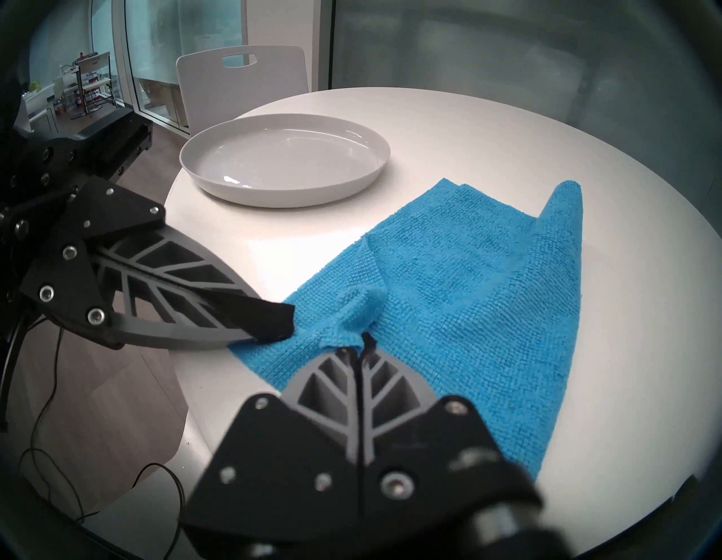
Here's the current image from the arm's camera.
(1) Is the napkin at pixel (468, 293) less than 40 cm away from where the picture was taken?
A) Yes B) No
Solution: A
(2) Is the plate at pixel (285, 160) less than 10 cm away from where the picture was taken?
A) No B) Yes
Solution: A
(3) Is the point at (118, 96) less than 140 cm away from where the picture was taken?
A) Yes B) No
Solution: B
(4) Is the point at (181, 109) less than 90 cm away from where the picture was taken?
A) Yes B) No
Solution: B
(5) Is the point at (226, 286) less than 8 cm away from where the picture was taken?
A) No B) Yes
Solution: A
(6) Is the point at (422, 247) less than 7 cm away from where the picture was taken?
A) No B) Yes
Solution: A
